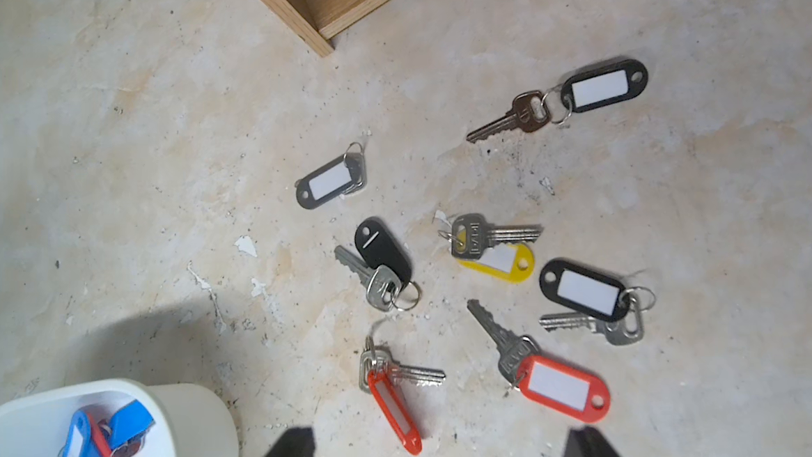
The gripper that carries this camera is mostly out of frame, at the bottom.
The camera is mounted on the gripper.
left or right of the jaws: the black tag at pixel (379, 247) Left for the black tag at pixel (379, 247).
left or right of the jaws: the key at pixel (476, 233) Right for the key at pixel (476, 233).
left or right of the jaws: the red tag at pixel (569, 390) Right for the red tag at pixel (569, 390).
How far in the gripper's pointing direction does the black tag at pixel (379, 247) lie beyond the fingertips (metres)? The black tag at pixel (379, 247) is 0.187 m ahead.
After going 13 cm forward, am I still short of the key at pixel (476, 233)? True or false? true
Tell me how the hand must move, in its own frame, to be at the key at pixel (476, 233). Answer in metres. In gripper coordinates, the offset from the fingertips to the key at pixel (476, 233) is 0.029 m right, 0.061 m down and 0.178 m forward.
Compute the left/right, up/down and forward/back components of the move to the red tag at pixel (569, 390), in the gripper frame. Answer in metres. Measured from the fingertips in the gripper's own frame, the red tag at pixel (569, 390) lies 0.075 m right, 0.113 m down and 0.116 m forward.
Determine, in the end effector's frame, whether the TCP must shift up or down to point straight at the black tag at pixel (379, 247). To aim directly at the black tag at pixel (379, 247), the end effector must shift, in its own frame, down.
